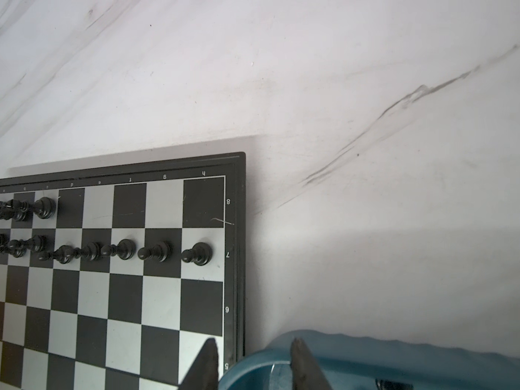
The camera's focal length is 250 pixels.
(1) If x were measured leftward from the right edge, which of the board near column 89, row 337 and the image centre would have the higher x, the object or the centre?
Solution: the object
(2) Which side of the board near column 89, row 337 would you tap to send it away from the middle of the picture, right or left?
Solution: right
